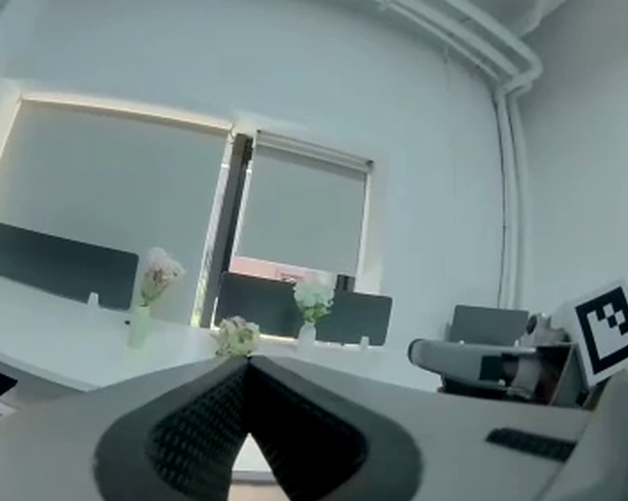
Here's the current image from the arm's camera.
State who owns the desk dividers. Can't tell from the photo.
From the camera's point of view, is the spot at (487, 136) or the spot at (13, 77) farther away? spot at (487, 136)
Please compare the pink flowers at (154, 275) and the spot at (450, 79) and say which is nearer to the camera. pink flowers at (154, 275)
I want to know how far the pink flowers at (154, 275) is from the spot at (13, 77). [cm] 143.0
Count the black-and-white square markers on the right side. There is one black-and-white square marker on the right side.
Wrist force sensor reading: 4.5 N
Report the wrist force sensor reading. The wrist force sensor reads 4.5 N.
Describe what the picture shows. A tilted view past a gripper's dark textured fingers shows a bright room with white desks, bunches of flowers, dark dividers, windows with lowered blinds and pipes along the wall.
